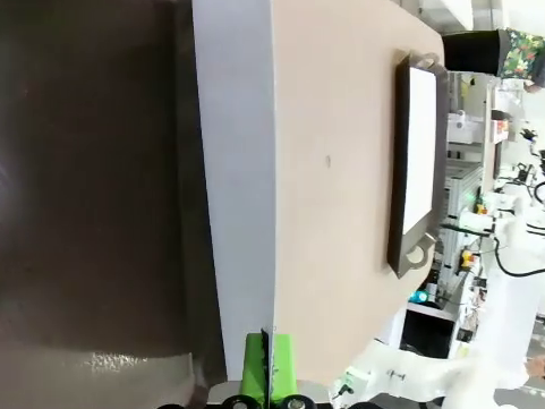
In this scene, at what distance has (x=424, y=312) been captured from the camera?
8.764 ft

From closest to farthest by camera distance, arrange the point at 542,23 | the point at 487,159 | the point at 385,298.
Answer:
the point at 385,298
the point at 487,159
the point at 542,23

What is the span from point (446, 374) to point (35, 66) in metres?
0.981

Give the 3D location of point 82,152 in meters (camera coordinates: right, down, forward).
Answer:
(-0.113, -0.032, 0.226)

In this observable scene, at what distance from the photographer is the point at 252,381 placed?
4.66 inches

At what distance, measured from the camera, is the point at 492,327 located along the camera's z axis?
6.862ft

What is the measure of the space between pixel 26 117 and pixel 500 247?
2456mm

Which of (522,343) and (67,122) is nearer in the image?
(67,122)

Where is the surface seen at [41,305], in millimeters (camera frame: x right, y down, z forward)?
(-139, 59, 214)

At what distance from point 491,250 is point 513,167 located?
646 mm

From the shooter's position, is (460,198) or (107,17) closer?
(107,17)

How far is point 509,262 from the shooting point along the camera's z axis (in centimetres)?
210.9

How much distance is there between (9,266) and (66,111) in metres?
0.095

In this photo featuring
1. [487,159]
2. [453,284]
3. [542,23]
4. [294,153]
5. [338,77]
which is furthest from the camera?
[542,23]

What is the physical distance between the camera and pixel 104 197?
0.801ft

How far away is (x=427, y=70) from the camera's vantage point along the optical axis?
0.749m

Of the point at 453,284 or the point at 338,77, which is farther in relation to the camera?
the point at 453,284

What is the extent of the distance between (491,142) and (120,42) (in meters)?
2.067

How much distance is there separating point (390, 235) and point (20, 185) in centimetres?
60.2

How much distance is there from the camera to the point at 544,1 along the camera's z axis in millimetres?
3530

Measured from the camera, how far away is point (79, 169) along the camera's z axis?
0.744 ft

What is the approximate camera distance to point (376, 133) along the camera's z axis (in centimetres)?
58.8

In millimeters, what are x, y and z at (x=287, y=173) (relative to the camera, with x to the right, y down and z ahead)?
(15, -31, 413)
